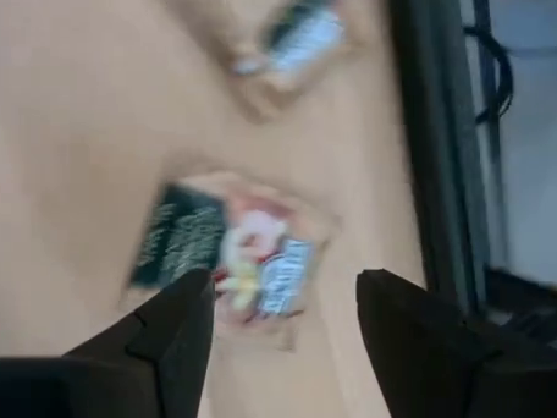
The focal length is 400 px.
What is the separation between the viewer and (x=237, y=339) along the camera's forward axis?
0.176 metres

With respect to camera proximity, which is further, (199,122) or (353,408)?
(353,408)

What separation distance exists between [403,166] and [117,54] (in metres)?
0.142

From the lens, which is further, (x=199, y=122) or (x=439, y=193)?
(x=439, y=193)

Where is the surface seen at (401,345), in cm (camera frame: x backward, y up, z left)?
(-8.2, -2.8, -2.5)

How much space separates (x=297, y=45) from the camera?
166 mm

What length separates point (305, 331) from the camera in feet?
0.632

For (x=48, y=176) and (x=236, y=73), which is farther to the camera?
(x=236, y=73)

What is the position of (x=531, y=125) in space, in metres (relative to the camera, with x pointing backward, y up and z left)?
(-1.475, 0.301, -0.907)

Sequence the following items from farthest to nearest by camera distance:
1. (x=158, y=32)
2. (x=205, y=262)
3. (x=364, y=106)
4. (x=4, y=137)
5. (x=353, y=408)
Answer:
(x=353, y=408), (x=364, y=106), (x=205, y=262), (x=158, y=32), (x=4, y=137)

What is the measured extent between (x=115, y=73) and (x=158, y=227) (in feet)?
0.193

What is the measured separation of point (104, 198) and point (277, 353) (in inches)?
4.24

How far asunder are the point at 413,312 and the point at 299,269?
109 millimetres

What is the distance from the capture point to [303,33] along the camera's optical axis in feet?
0.546

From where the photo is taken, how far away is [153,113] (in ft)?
0.472

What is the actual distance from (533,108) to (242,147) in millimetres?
1629

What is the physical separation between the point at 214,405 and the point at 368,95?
0.522 feet

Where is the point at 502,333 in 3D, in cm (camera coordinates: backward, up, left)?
(-7.0, -2.1, -3.8)

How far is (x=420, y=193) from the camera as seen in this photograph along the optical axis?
0.675 ft

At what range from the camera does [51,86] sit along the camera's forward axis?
0.409 feet

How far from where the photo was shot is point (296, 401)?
0.197 m

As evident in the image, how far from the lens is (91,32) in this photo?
0.424 ft

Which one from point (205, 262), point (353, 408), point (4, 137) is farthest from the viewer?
point (353, 408)
